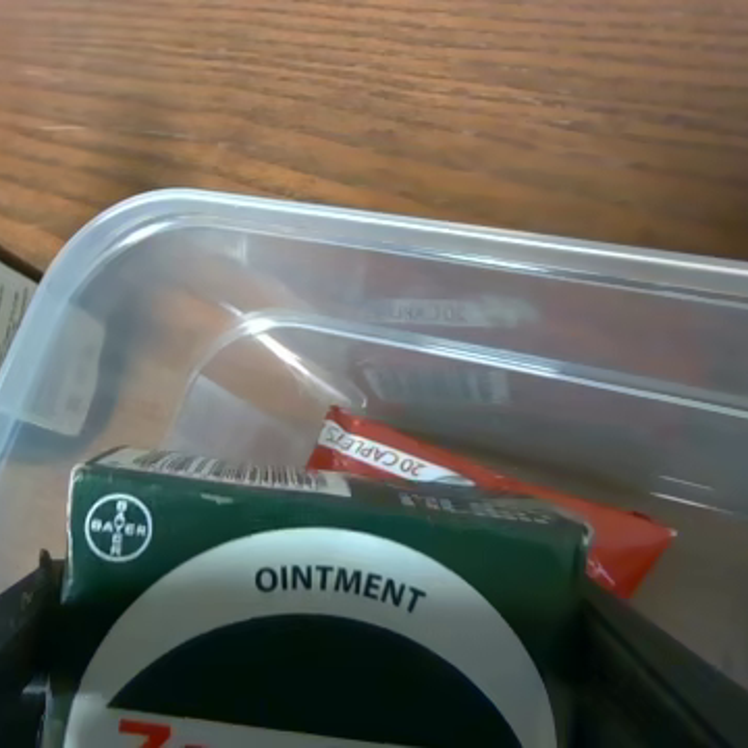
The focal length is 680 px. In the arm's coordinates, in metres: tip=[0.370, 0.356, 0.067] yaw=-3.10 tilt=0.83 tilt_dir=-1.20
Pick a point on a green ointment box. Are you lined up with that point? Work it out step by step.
Green ointment box: at (306, 609)
Spot straight below the gripper: (310, 618)
Offset right in the picture ≈ 0.007 m
Offset up in the picture ≈ 0.002 m
Picture right, in the arm's axes = (cos(yaw), sin(yaw)) = (cos(-3.10), sin(-3.10)) = (-0.999, -0.042)
Picture up, in the arm's axes = (-sin(yaw), cos(yaw)) = (0.042, -0.999)
Move = offset right * picture right + offset up * picture up = 0.007 * (-0.999, -0.042) + 0.002 * (0.042, -0.999) = (-0.007, -0.002) m
Goal = tip + move = (0.370, 0.356) + (-0.007, -0.002) = (0.363, 0.354) m
Length of the move = sqrt((-0.007)^2 + (-0.002)^2) = 0.007 m
Lined up (within 0.02 m)? 0.007 < 0.02, so yes
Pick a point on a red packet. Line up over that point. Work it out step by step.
Red packet: at (362, 447)
Spot straight below the gripper: (310, 618)
Offset right in the picture ≈ -0.002 m
Offset up in the picture ≈ 0.033 m
Picture right, in the arm's axes = (cos(yaw), sin(yaw)) = (cos(-3.10), sin(-3.10)) = (-0.999, -0.042)
Picture up, in the arm's axes = (-sin(yaw), cos(yaw)) = (0.042, -0.999)
Move = offset right * picture right + offset up * picture up = -0.002 * (-0.999, -0.042) + 0.033 * (0.042, -0.999) = (0.003, -0.033) m
Goal = tip + move = (0.370, 0.356) + (0.003, -0.033) = (0.373, 0.323) m
Length of the move = sqrt(0.003^2 + (-0.033)^2) = 0.033 m
Lined up before moving (within 0.02 m)? 0.033 >= 0.02, so no
